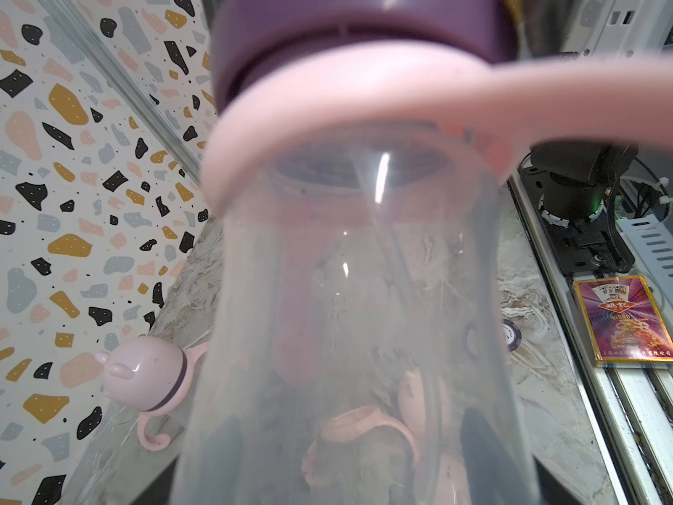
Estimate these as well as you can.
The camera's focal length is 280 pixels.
the purple card box at (627, 324) depth:
28.4 cm
proximity winner pixel (621, 458) vs pixel (32, 163):
Pixel (621, 458)
distance camera to pixel (50, 38):
54.5 cm
pixel (129, 86) camera depth:
65.3 cm
range pixel (50, 38) to the purple card box at (627, 324):
97.3 cm
